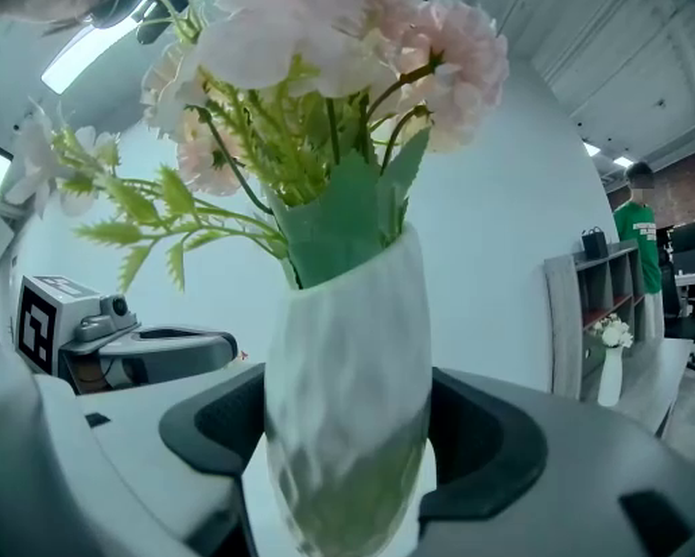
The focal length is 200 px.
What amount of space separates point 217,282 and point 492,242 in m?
0.98

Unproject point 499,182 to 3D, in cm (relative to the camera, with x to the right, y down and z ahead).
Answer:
(61.6, -38.7, 66.3)

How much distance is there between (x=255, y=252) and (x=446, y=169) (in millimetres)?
758

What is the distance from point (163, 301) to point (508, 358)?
1311 millimetres

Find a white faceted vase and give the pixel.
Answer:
(346, 335)

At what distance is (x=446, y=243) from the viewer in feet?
2.10

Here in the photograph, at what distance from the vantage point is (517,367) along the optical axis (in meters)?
0.59

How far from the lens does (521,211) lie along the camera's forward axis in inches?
25.63

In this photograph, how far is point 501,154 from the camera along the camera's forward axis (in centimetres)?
67.6

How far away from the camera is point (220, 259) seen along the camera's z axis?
2.109ft

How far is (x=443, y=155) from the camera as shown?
2.207 feet

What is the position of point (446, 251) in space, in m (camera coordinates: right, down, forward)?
(0.331, -0.089, 0.636)

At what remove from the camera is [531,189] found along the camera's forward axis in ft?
2.17

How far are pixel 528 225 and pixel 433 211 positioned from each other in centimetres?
44.0

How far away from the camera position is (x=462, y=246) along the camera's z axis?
2.093 feet
